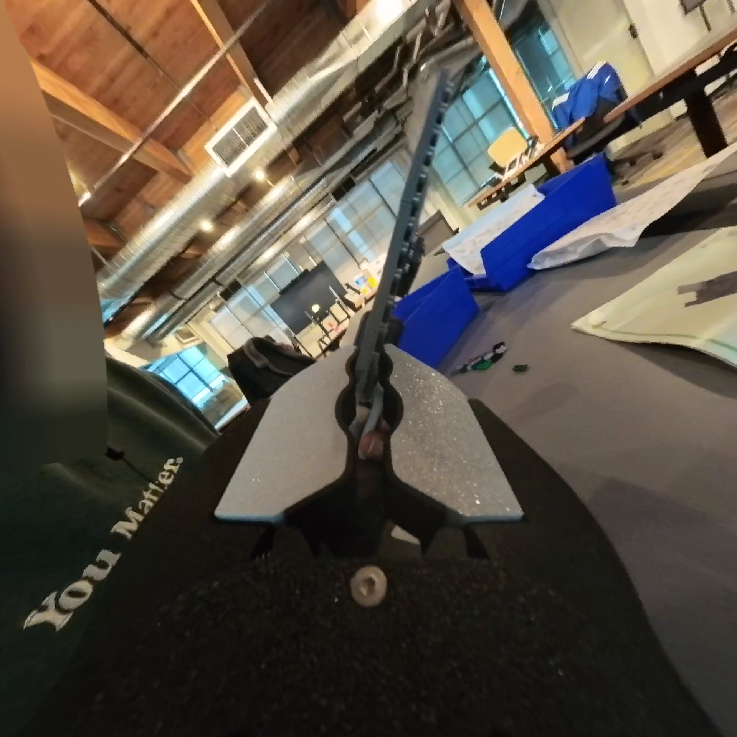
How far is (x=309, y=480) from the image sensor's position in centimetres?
7.0

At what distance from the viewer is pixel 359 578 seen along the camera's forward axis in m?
0.051

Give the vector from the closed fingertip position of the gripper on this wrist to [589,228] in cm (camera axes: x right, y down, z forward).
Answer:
(36.0, -21.8, 35.9)

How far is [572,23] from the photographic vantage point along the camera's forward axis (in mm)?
4010

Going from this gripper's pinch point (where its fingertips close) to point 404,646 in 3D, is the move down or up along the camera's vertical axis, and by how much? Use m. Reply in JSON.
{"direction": "down", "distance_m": 0.047}

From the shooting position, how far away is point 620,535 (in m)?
0.175

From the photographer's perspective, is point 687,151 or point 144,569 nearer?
point 144,569

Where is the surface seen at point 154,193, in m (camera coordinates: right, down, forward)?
(-2.561, -2.093, 3.694)

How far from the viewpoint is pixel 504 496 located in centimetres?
6.7

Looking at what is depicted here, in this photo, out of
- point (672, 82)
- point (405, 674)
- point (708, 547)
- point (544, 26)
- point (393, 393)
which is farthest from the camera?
point (544, 26)

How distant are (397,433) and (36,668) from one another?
0.191m

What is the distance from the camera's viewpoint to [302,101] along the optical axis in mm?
3121

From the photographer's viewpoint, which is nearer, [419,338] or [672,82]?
[419,338]

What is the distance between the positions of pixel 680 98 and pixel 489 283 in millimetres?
1893

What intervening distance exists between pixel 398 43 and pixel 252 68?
203.5 centimetres

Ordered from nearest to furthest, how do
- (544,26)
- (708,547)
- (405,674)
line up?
(405,674) < (708,547) < (544,26)

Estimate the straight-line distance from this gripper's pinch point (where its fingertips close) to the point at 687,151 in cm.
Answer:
418.5

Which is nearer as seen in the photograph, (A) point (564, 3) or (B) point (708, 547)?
(B) point (708, 547)

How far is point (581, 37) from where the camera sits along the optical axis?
4.026 meters

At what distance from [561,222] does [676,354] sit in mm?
458

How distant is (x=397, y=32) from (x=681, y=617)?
470.2cm

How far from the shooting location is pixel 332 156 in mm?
4818

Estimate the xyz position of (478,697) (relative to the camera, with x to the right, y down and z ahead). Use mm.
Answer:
(14, 41, 39)

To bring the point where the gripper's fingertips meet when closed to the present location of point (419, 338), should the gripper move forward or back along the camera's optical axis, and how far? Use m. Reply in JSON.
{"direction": "forward", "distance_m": 0.380}

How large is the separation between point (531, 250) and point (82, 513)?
720mm

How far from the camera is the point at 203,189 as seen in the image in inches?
130.33

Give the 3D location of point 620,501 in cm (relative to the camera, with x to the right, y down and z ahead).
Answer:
(15.4, 8.1, 18.9)
